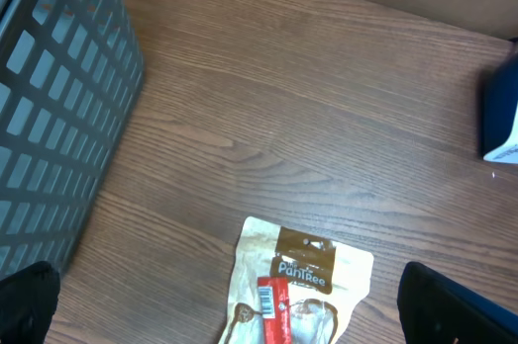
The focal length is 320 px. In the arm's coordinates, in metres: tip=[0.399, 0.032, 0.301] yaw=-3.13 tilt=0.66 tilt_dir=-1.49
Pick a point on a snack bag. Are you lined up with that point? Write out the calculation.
Snack bag: pixel (302, 305)
Where the gripper would land if lowered vertically: (234, 245)
Offset right in the picture ~ 0.074 m
Offset up in the picture ~ -0.062 m
Picture right, in the arm's axes = (cos(yaw), sin(yaw)) = (cos(-3.13), sin(-3.13)) = (-1.000, -0.012)
Picture up, in the arm's axes = (-sin(yaw), cos(yaw)) = (0.012, -1.000)
Move = offset right * picture right + offset up * picture up = 0.074 * (-1.000, -0.012) + (-0.062) * (0.012, -1.000) = (-0.075, 0.061) m
Target = tip + move = (0.399, 0.032) + (-0.075, 0.061) = (0.324, 0.093) m
Distance to move = sqrt((-0.075)**2 + 0.061**2) = 0.097 m
Lined up (within 0.02 m)? 0.097 >= 0.02, so no
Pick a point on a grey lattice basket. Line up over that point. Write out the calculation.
Grey lattice basket: pixel (31, 97)
Where the gripper would land if lowered vertically: (234, 245)
Offset right in the picture ~ -0.135 m
Offset up in the picture ~ 0.103 m
Picture right, in the arm's axes = (cos(yaw), sin(yaw)) = (cos(-3.13), sin(-3.13)) = (-1.000, -0.012)
Picture up, in the arm's axes = (-sin(yaw), cos(yaw)) = (0.012, -1.000)
Move = offset right * picture right + offset up * picture up = -0.135 * (-1.000, -0.012) + 0.103 * (0.012, -1.000) = (0.136, -0.101) m
Target = tip + move = (0.399, 0.032) + (0.136, -0.101) = (0.535, -0.069) m
Distance to move = sqrt(0.136**2 + (-0.101)**2) = 0.169 m
Lined up to begin with (within 0.02 m)? 0.169 >= 0.02, so no
